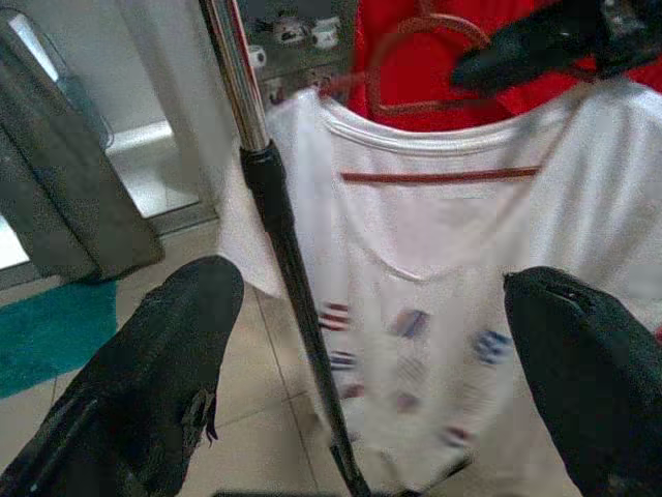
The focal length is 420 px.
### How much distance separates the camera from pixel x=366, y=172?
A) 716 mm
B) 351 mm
B

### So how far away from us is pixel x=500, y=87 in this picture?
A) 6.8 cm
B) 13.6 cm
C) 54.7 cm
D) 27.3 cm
D

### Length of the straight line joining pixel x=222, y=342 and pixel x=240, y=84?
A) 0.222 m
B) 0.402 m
A

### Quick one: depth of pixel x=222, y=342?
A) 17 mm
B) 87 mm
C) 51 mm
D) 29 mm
B

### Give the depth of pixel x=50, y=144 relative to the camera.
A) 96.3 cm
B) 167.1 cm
A

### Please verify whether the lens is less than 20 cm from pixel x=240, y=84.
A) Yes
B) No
B

